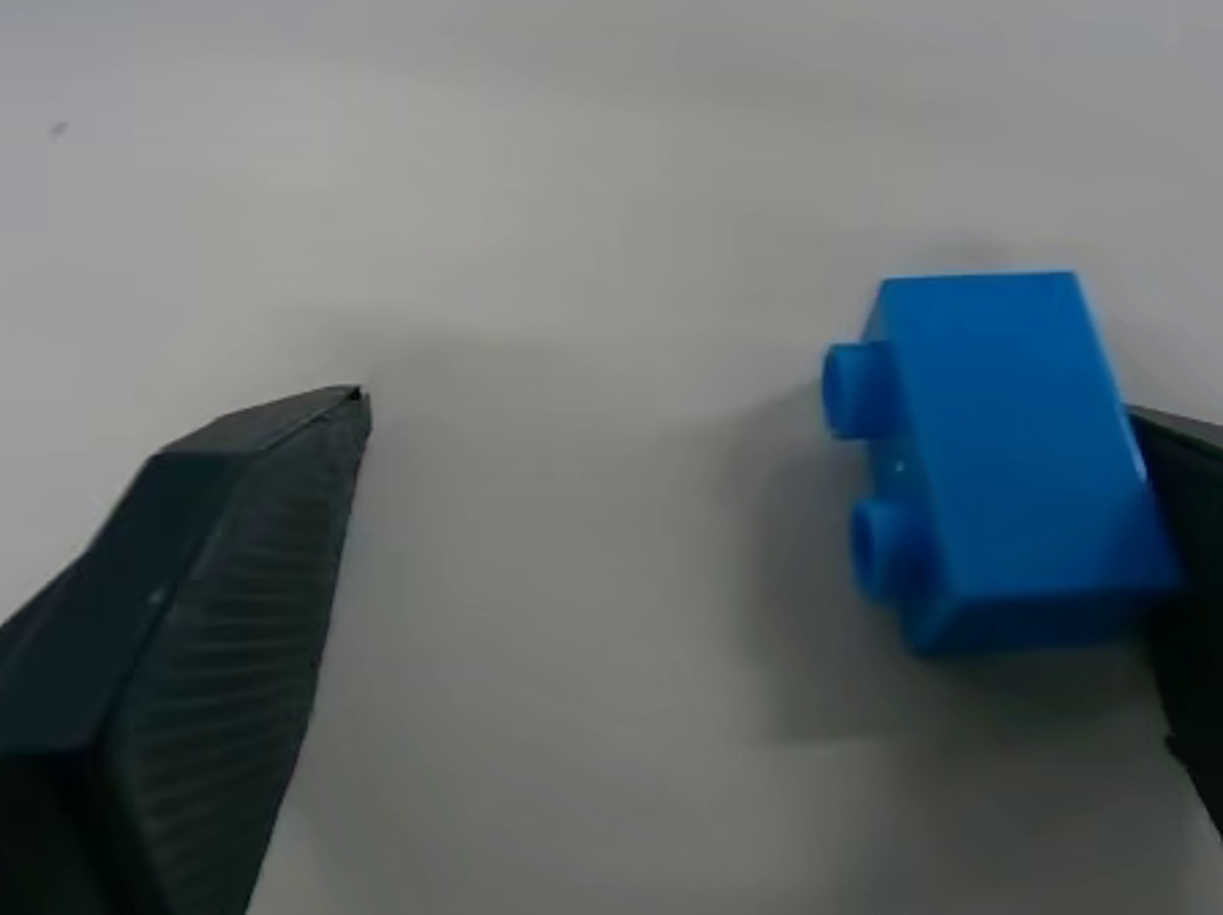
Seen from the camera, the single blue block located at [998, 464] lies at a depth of 8.8 centimeters.
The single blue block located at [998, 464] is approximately 2.4 centimeters in width.
